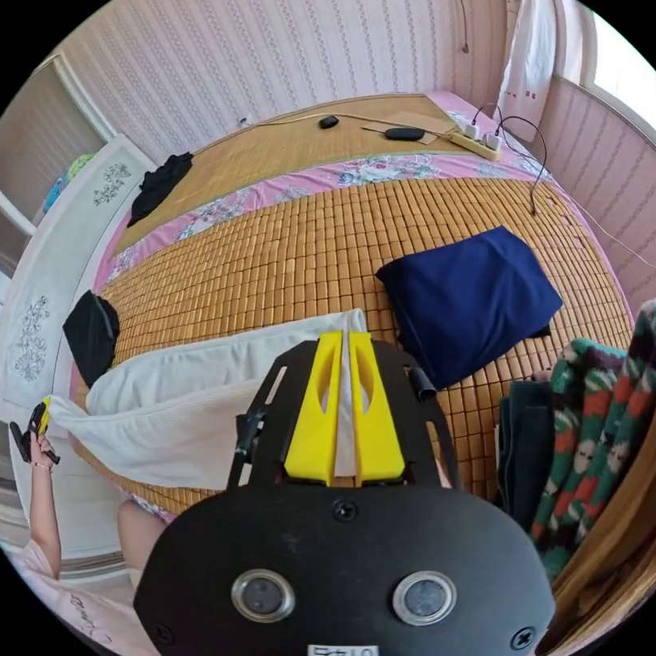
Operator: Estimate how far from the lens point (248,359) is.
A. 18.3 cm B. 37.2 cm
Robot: B. 37.2 cm
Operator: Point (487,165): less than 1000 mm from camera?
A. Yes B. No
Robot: A. Yes
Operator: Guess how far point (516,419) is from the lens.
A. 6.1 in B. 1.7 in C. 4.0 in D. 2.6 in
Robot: A. 6.1 in
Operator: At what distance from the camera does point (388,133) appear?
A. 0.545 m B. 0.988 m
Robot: A. 0.545 m
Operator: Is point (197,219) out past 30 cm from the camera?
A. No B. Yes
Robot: B. Yes
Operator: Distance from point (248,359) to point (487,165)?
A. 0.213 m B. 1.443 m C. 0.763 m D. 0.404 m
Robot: C. 0.763 m
